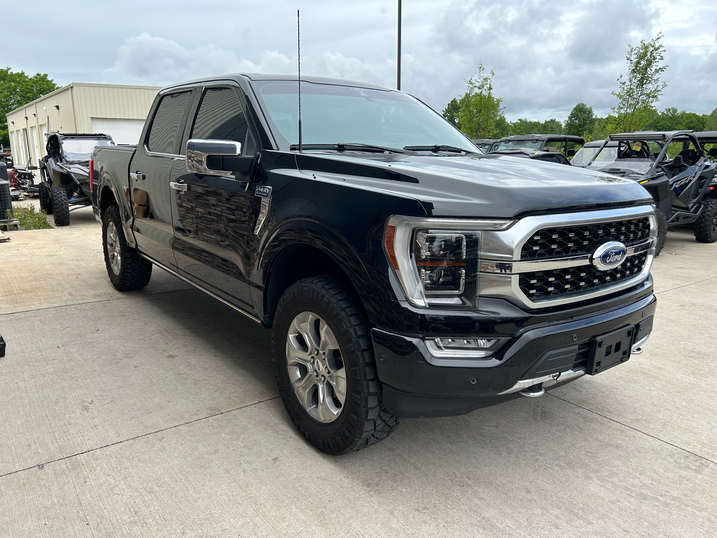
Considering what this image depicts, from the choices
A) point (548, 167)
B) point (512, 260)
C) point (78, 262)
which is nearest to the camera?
point (512, 260)

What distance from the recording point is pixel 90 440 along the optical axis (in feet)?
9.31

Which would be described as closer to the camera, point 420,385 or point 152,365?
point 420,385

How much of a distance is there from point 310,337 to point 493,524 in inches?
45.8

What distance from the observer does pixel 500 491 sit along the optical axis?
8.15ft

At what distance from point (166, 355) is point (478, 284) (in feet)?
8.89

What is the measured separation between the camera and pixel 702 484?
254 centimetres

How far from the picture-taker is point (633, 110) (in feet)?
65.8

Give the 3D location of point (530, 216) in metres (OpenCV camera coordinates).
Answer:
(0.69, -0.21, 2.19)

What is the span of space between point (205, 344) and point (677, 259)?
7126 mm

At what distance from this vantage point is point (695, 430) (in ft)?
9.97

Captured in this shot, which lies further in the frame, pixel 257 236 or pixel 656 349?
pixel 656 349

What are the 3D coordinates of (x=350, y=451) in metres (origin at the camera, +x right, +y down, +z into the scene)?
(-0.04, 0.86, 2.58)

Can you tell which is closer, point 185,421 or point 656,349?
point 185,421

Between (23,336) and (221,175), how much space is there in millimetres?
2417

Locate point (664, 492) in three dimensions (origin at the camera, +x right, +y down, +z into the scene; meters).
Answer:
(1.39, 1.02, 2.47)

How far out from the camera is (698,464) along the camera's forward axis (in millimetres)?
2701

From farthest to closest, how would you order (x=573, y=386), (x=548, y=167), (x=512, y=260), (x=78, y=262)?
(x=78, y=262) > (x=573, y=386) > (x=548, y=167) > (x=512, y=260)

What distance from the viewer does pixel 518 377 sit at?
7.25 feet

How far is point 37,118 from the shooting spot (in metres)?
39.9

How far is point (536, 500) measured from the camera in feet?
7.94

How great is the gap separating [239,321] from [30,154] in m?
49.5

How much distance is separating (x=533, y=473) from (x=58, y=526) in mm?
2107
